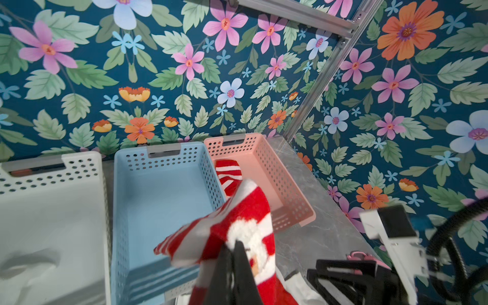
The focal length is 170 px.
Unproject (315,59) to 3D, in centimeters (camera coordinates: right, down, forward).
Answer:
(25.7, -28.6, 55.3)

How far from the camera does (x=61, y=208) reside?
1.143 ft

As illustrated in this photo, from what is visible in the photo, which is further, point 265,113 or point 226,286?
point 265,113

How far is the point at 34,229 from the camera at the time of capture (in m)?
0.316

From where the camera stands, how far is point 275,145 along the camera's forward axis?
2.315 ft

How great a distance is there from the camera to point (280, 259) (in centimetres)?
41.8

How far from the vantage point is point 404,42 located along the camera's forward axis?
17.21 inches

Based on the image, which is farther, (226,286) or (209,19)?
(209,19)

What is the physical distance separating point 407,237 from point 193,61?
0.458m

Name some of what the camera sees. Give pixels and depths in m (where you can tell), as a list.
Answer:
- red-white striped Santa sock [245,211]
- blue basket [163,201]: 0.421 m

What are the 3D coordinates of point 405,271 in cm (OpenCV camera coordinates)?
(18.6, 12.0, 18.5)

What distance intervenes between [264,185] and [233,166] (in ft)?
0.375

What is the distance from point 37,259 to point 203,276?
15.95 inches

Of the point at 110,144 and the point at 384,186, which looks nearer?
the point at 110,144

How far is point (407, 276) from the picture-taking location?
18.1 centimetres

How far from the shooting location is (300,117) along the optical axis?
2.363 feet

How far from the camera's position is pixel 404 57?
1.448ft

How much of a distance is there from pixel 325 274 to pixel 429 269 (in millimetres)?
102
